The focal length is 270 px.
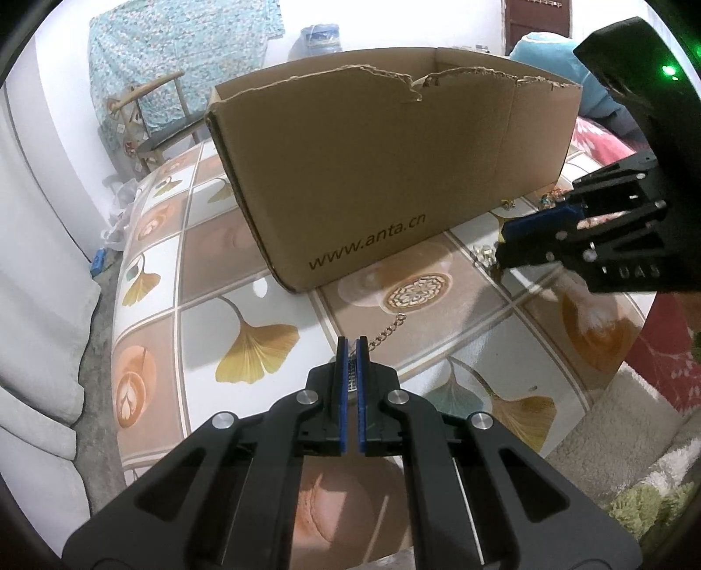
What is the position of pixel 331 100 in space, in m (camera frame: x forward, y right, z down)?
(0.084, -0.008, -0.067)

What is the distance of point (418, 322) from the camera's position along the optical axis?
14.1 centimetres

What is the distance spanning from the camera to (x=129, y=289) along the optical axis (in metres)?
0.182

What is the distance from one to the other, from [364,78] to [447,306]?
0.121 metres

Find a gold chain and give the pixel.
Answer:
(388, 329)

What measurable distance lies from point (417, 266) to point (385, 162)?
71mm

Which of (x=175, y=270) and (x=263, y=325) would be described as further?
(x=175, y=270)

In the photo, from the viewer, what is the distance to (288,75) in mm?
228

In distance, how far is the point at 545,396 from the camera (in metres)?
0.102

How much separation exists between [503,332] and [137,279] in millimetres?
286

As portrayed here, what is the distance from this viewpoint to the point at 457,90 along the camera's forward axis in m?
0.099

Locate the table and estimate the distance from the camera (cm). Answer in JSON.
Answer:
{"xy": [175, 280], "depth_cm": 18.1}

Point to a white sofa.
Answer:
(26, 307)

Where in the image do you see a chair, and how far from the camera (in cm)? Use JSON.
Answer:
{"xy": [148, 118], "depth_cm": 107.4}

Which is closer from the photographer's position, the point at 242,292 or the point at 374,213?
the point at 374,213

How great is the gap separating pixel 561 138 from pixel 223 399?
0.328m

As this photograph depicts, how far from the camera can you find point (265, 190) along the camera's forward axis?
102 mm

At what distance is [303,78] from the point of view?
7.4cm

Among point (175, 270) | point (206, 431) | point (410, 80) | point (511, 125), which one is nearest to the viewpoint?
point (206, 431)

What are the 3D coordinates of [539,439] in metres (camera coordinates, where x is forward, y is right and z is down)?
(0.089, 0.090, 0.076)

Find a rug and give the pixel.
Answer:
[635,504]

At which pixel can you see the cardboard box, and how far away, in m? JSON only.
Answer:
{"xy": [394, 175], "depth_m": 0.125}

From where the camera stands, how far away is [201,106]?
1.233 meters
